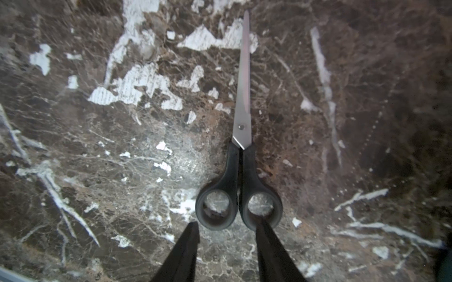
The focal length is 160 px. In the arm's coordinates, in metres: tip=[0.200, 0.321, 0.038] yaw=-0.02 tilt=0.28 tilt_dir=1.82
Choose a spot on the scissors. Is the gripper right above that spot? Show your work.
Scissors: pixel (239, 179)
Spot straight below the gripper: (227, 207)
Error right in the picture: about 0.009 m
Error up in the picture: about 0.020 m
Picture right, in the arm's axes = (cos(yaw), sin(yaw)) = (cos(-0.02), sin(-0.02)) = (1.000, -0.020)
Picture up, in the arm's axes = (-sin(yaw), cos(yaw)) = (0.020, 1.000)
Move = error right * picture right + error up * picture up = 0.009 * (1.000, -0.020) + 0.020 * (0.020, 1.000) = (0.009, 0.020) m
Goal = tip + move = (0.200, 0.321) + (0.009, 0.020) = (0.209, 0.341) m
Length of the move = sqrt(0.009^2 + 0.020^2) = 0.022 m
Lined up (within 0.02 m)? 0.022 >= 0.02, so no
